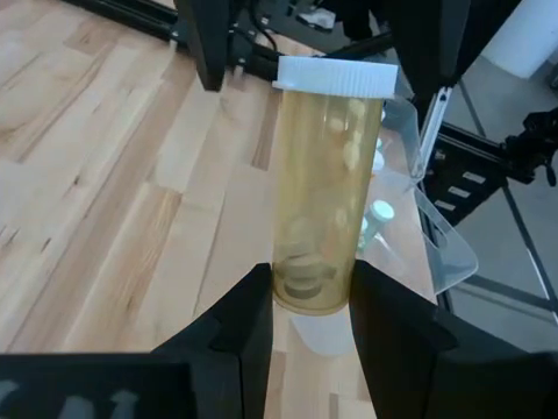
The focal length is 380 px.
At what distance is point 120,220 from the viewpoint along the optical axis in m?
0.36

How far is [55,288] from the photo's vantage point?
30.4 centimetres

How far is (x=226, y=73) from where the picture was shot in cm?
60.1

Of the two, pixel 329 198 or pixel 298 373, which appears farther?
pixel 298 373

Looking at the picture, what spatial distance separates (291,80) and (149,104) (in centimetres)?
45.6

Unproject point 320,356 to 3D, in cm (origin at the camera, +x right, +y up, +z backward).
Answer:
(3.9, -13.8, -35.0)

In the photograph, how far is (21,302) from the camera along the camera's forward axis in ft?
0.94

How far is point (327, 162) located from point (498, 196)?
271.9cm

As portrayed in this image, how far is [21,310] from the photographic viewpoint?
28.4cm

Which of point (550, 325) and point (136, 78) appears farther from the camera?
point (550, 325)

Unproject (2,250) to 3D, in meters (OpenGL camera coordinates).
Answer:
(-0.229, -0.034, -0.307)

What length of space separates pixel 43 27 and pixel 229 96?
0.876ft

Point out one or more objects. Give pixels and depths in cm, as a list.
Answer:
- bottle (323, 192): 8.9 cm

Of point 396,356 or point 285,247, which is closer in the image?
point 396,356

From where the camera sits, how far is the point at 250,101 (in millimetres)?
575

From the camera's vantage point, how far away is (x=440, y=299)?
458mm

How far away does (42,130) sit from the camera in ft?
1.31

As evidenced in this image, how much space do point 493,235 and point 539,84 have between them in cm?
323.2
